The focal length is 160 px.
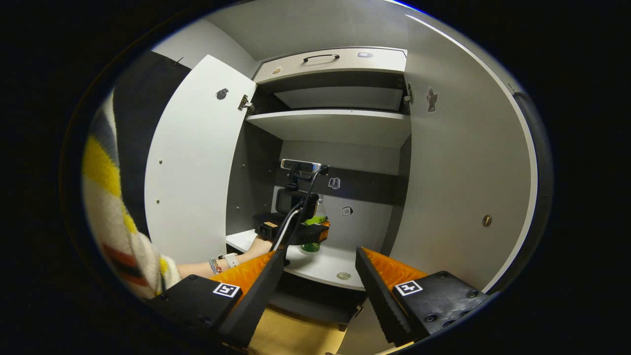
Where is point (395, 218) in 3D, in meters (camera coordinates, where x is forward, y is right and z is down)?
(0.381, 0.216, 0.114)

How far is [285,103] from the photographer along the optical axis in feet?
1.934

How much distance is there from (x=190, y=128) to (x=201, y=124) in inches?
1.44

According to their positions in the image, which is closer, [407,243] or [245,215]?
[407,243]

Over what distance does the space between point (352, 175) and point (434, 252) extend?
431 millimetres

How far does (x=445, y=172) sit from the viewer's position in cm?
11.9

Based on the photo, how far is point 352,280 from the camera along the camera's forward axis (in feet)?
1.048

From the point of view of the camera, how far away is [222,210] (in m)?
0.390

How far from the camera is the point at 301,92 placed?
1.564ft

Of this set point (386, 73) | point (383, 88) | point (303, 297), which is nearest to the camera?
point (386, 73)

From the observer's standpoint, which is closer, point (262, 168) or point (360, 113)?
point (360, 113)

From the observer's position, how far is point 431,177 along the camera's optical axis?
158 millimetres

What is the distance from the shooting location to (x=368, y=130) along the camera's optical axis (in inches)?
14.94

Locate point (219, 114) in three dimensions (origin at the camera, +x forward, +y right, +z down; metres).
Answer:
(0.326, -0.258, -0.201)

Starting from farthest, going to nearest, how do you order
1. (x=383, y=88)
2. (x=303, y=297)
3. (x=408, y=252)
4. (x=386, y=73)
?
(x=303, y=297) → (x=383, y=88) → (x=386, y=73) → (x=408, y=252)

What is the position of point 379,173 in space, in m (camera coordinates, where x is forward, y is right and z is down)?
(0.495, 0.212, -0.030)

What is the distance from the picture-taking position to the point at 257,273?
9.4 centimetres

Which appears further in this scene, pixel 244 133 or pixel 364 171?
pixel 364 171

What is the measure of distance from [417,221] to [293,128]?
0.433 metres

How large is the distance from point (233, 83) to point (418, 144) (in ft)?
1.633

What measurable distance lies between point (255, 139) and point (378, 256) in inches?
19.85

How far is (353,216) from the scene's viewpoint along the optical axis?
0.517 metres

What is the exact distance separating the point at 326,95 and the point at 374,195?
429mm
